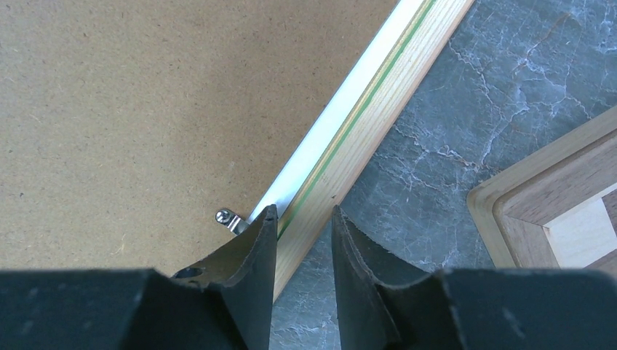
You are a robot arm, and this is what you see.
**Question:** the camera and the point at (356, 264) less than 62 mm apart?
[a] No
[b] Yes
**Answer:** a

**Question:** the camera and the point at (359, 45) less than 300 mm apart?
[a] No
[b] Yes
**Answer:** b

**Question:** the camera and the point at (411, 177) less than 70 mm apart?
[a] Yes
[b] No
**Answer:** b

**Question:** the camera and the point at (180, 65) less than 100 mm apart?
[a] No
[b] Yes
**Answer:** a

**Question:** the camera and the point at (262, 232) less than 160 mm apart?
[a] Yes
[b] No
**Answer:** a

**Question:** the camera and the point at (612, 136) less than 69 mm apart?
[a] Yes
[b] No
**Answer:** b

